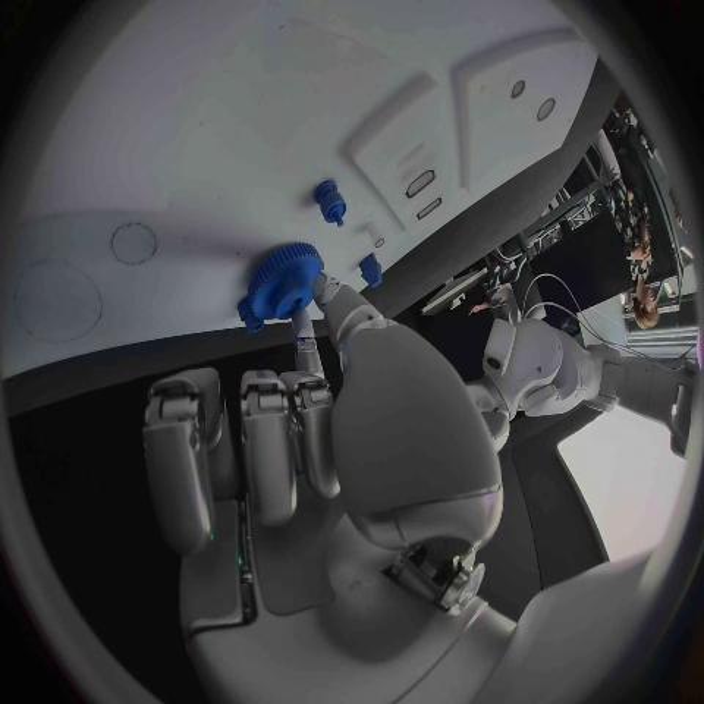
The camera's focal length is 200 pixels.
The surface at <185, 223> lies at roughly 6.6cm from the camera.
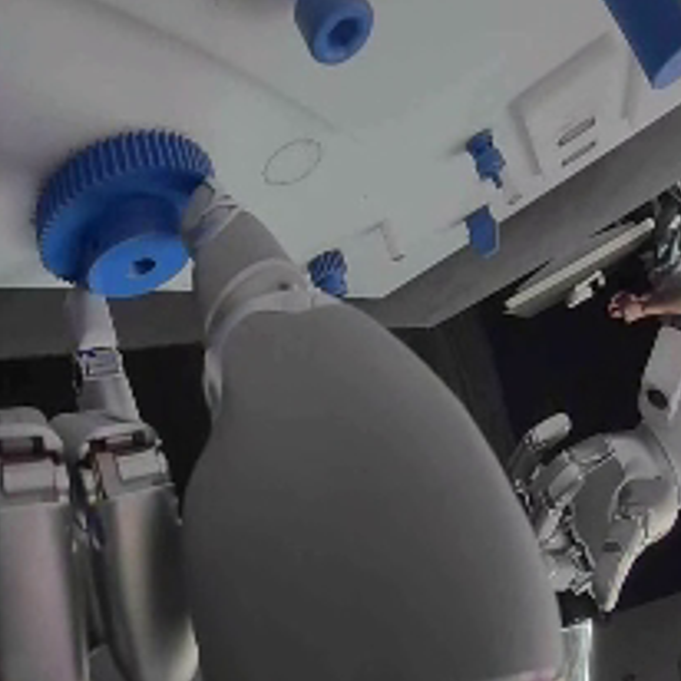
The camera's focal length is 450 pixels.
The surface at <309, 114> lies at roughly 13.7cm from the camera.
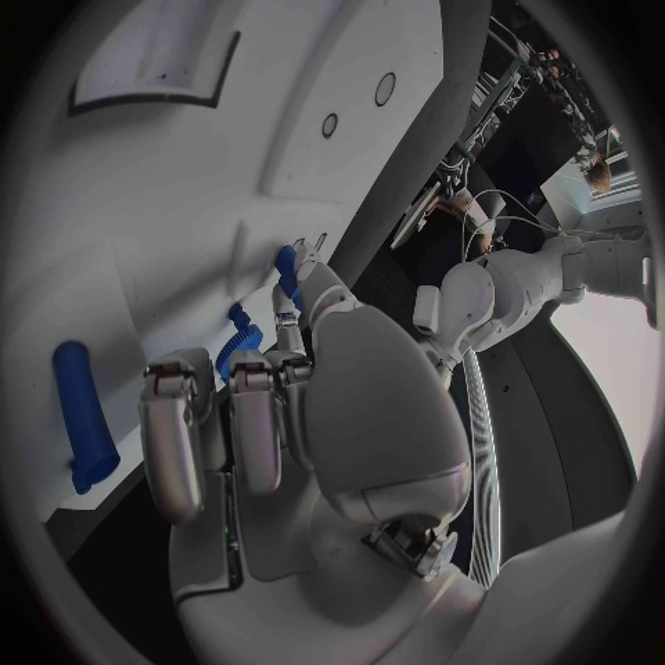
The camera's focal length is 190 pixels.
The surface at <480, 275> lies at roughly 18.9cm from the camera.
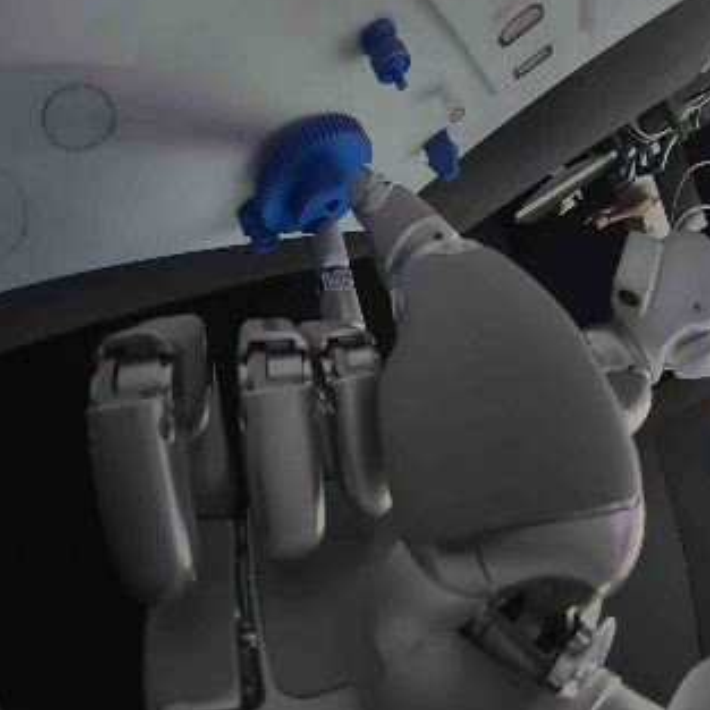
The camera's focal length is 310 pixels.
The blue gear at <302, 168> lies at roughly 12.4cm from the camera.
